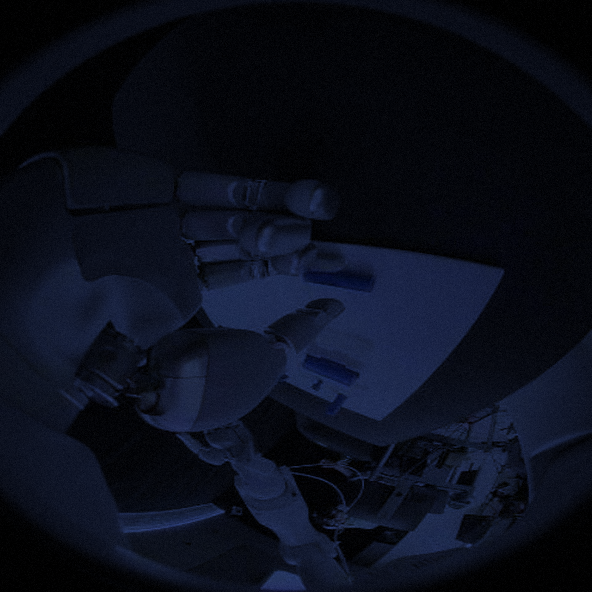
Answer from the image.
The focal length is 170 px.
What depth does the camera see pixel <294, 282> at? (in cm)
17.3 cm
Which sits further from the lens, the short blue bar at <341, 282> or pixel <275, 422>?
pixel <275, 422>
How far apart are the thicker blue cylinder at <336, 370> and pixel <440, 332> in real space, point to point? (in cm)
11.0 cm
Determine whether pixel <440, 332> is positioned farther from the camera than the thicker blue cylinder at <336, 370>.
no
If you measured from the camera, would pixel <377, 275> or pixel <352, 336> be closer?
pixel <377, 275>
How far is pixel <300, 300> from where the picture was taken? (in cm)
18.3 cm
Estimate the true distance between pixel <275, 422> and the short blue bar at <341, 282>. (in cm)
247.6 cm
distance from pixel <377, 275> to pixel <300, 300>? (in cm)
7.9 cm
